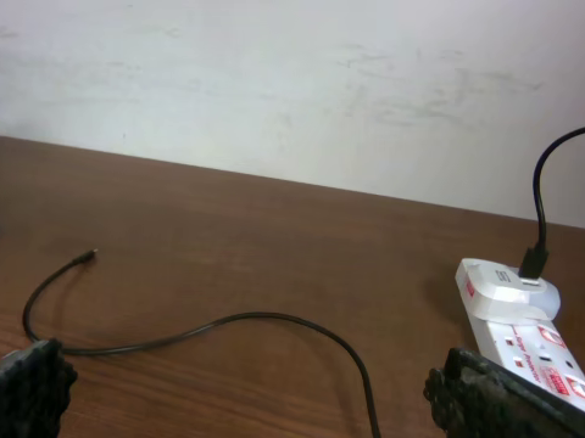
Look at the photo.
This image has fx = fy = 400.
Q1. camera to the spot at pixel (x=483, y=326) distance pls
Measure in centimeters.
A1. Somewhere near 35.6cm.

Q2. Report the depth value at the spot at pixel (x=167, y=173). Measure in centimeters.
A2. 60.6cm.

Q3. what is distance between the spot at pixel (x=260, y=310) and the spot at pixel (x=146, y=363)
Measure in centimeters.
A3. It comes to 11.1cm.

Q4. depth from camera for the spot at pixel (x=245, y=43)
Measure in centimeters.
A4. Looks like 54.6cm.

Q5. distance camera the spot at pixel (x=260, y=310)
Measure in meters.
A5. The depth is 0.364m.

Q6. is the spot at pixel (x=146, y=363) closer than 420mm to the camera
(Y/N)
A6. Y

